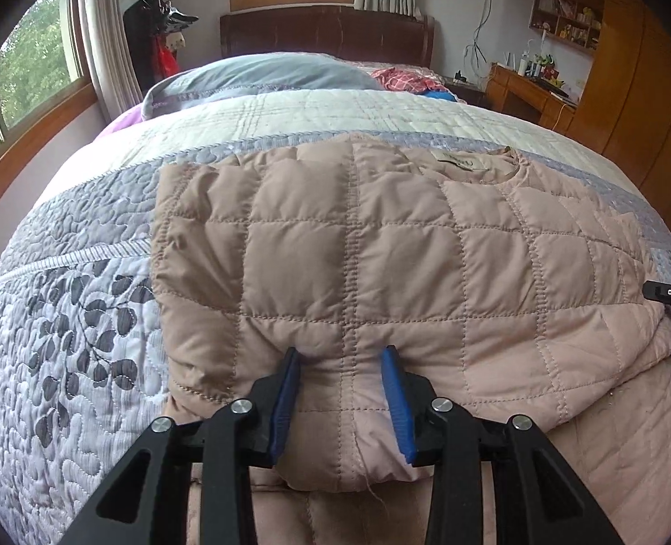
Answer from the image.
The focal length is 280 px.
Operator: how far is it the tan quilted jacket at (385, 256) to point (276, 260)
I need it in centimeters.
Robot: 4.9 centimeters
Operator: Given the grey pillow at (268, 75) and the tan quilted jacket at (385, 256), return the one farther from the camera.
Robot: the grey pillow
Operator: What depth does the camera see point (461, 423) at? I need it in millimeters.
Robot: 64 millimeters
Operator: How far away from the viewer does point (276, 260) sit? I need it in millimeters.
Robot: 122 millimeters
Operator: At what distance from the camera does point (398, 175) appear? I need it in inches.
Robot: 6.1 inches
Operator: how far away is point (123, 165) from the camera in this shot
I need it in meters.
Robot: 0.265 meters
